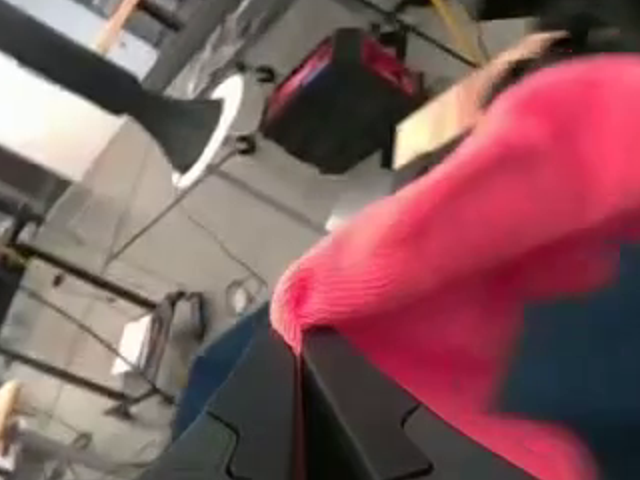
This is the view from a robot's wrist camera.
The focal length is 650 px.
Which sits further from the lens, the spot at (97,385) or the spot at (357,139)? spot at (97,385)
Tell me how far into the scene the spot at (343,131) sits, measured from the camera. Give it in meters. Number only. 2.4
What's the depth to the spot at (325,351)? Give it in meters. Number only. 0.1
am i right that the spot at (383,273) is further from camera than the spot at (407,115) No
